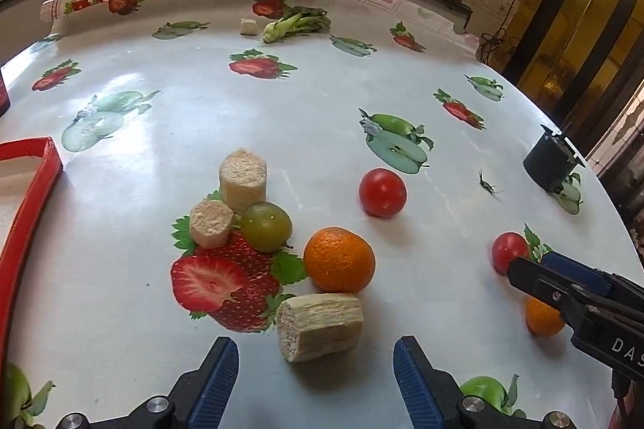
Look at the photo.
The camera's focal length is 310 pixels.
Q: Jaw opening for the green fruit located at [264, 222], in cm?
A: 2.6 centimetres
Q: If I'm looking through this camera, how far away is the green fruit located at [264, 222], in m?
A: 0.156 metres
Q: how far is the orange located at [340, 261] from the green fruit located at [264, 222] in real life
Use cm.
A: 4.4 centimetres
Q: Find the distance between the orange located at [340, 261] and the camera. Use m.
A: 0.145 metres
